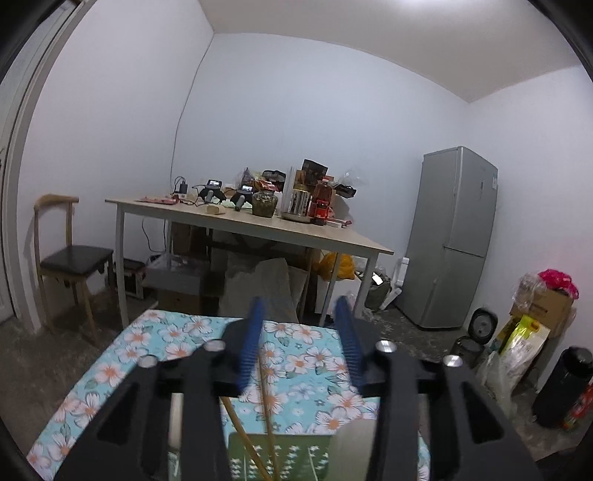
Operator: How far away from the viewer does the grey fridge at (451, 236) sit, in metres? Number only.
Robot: 1.52
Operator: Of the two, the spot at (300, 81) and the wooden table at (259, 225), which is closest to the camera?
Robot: wooden table at (259, 225)
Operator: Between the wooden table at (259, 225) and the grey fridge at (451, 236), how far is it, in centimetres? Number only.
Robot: 155
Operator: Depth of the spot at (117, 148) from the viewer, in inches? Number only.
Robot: 44
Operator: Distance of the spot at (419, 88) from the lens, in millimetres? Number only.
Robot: 1814
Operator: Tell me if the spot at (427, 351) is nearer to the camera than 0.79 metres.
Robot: no
